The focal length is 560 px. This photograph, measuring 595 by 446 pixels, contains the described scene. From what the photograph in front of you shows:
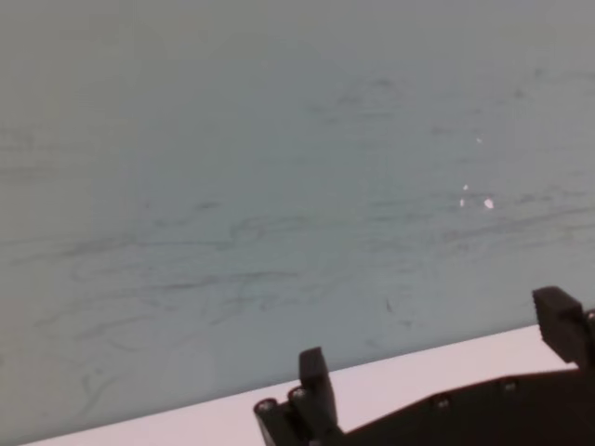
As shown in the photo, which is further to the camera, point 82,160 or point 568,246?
point 568,246

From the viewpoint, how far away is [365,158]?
0.471 m

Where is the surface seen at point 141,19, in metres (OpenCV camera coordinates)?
(-0.118, -0.155, 0.410)

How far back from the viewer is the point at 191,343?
1.516 feet

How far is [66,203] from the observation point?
421 mm

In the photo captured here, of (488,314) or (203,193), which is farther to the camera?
(488,314)

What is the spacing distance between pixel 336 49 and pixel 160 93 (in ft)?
0.467

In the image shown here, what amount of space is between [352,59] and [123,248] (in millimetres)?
236

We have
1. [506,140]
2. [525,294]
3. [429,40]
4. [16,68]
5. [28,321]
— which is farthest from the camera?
[525,294]

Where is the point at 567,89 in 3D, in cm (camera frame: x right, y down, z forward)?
(23.5, -12.8, 50.4)

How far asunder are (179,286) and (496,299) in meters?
0.290

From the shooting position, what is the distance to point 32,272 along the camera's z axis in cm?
42.3

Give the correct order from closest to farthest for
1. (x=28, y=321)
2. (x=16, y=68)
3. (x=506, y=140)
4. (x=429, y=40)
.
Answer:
(x=16, y=68)
(x=28, y=321)
(x=429, y=40)
(x=506, y=140)

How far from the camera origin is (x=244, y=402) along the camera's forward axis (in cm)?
45.7

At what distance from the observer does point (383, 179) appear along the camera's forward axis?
18.82 inches

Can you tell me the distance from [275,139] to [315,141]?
0.033 metres

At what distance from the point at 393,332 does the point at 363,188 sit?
0.443ft

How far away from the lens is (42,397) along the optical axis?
0.441 meters

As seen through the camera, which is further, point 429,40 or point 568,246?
point 568,246

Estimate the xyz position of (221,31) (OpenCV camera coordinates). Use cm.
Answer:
(-6.3, -15.3, 42.5)

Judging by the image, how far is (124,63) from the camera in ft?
1.355

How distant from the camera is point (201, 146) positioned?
437 mm

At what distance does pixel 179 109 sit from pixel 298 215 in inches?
4.97
